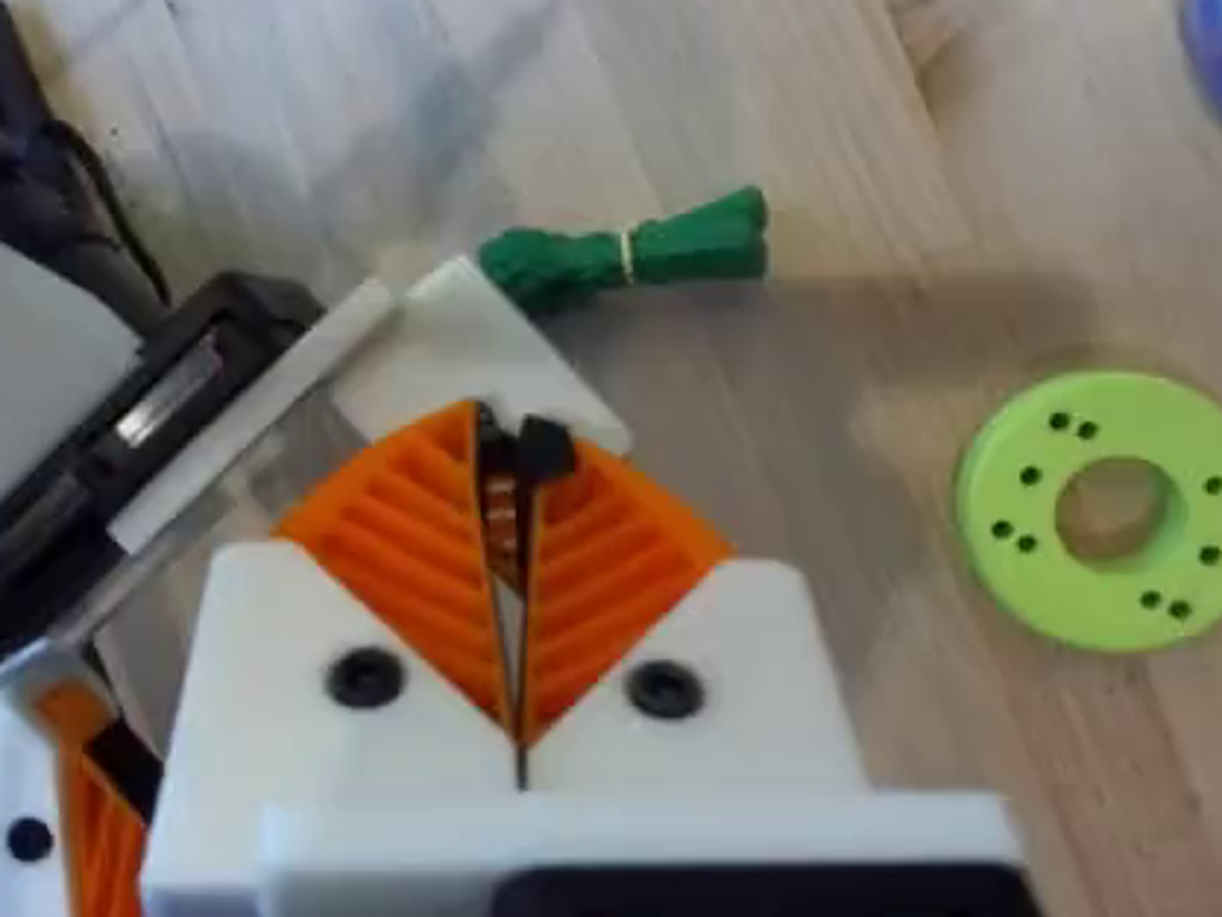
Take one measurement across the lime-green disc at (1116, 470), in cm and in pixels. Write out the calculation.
Real size: about 8.8 cm
Edge pixels: (1116, 373), (1116, 651)
Size in pixels = 651 - 373 = 278 px
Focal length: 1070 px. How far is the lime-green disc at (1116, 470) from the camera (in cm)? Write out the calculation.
Distance = focal length * real size / size in pixels = 1070 * 8.8 / 278 = 33.9 cm
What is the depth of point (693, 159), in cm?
36.4
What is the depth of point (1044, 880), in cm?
36.5
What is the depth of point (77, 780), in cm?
22.6
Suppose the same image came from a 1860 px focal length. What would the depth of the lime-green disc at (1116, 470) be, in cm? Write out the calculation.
Distance = focal length * real size / size in pixels = 1860 * 8.8 / 278 = 58.9 cm
